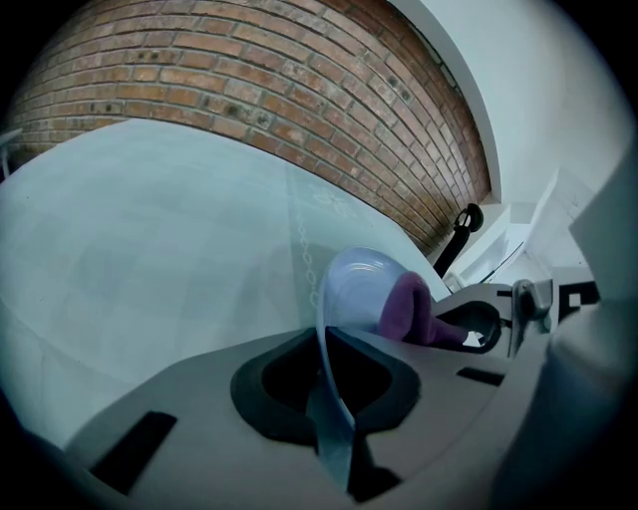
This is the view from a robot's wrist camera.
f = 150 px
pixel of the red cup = not in frame
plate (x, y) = (362, 287)
